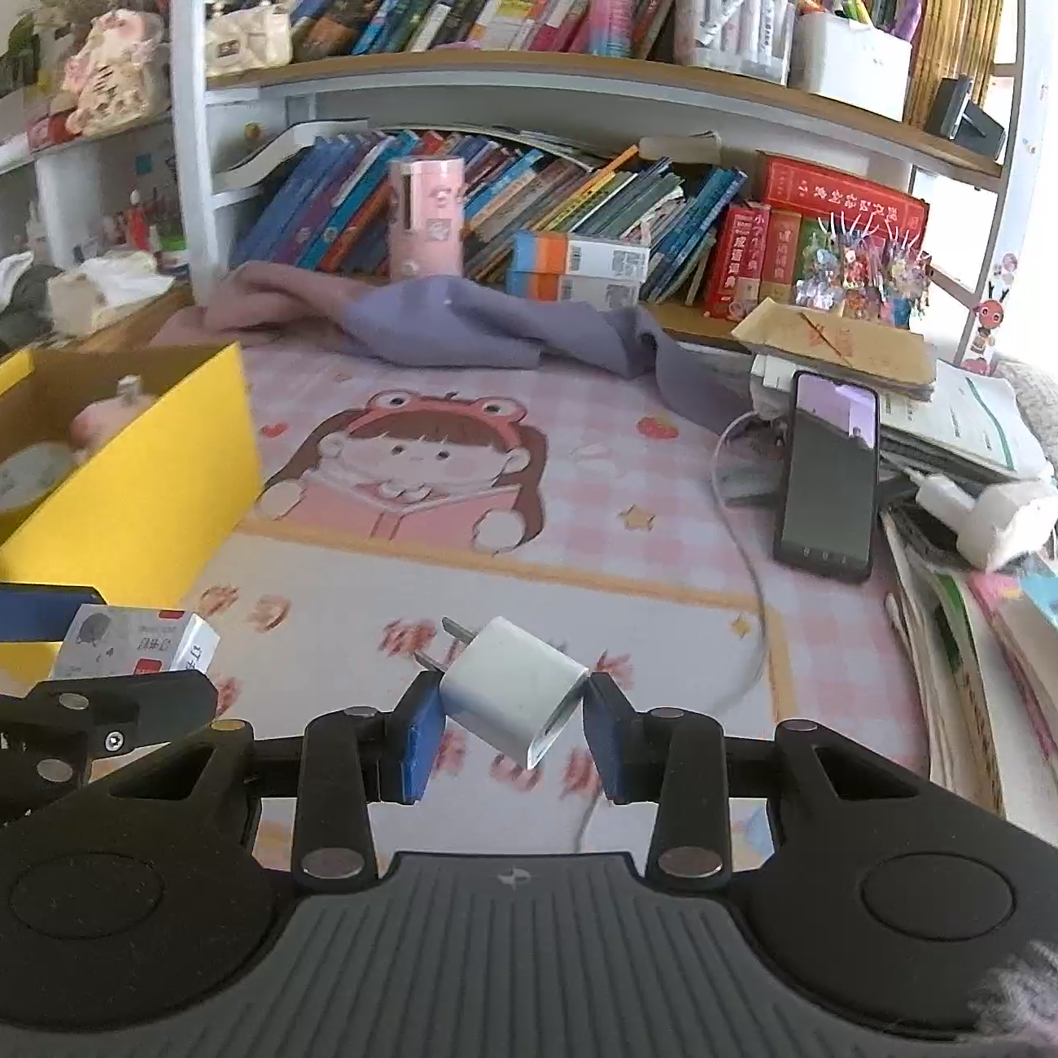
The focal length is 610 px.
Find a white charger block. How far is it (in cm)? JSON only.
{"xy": [510, 688], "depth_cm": 13.0}
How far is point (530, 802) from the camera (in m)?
0.25
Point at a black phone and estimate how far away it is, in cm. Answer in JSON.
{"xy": [831, 465], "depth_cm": 39.4}
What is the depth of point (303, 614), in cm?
33.3
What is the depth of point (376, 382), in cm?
55.5
